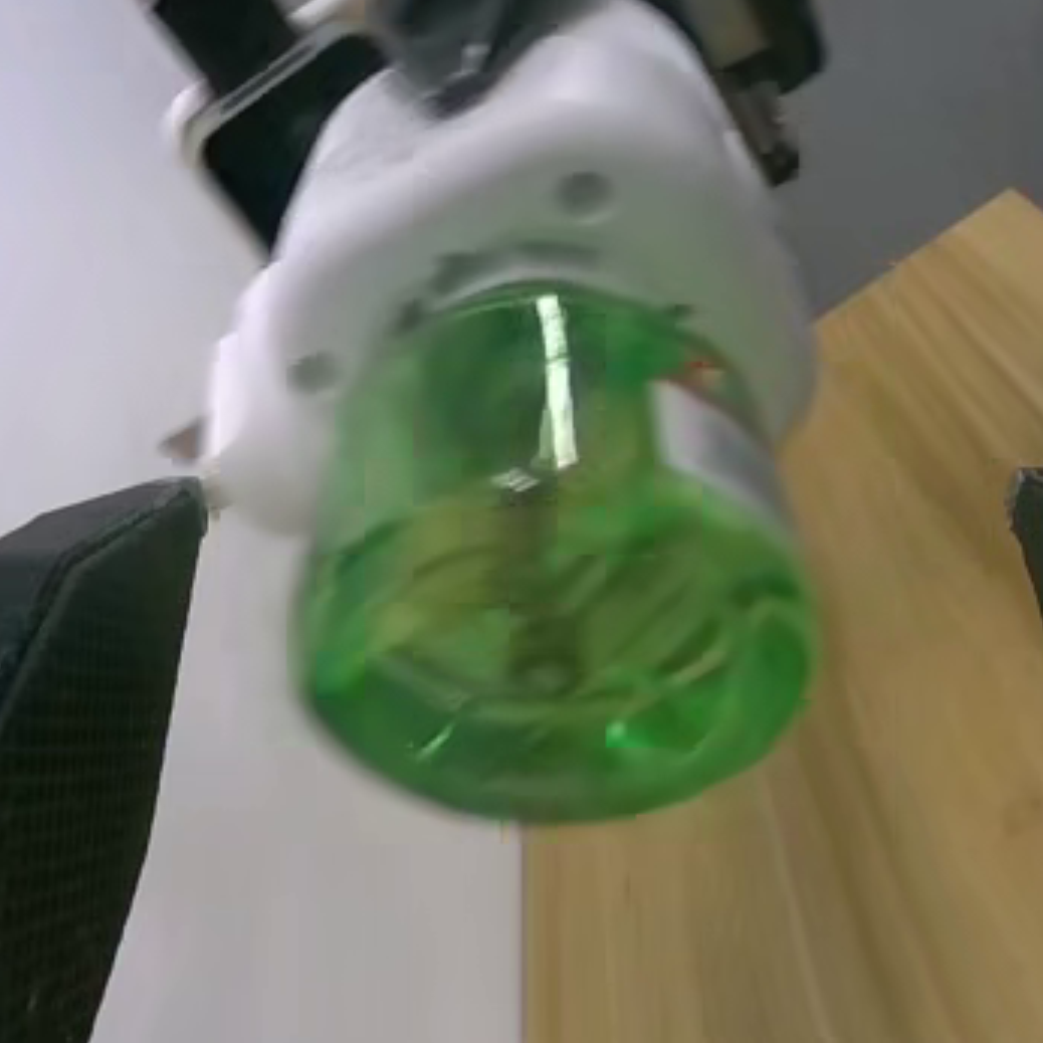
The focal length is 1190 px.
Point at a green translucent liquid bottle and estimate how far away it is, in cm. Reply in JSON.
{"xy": [498, 507], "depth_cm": 9.3}
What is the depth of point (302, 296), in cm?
11.6
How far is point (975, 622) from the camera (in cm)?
35.7
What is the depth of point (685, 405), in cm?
10.1
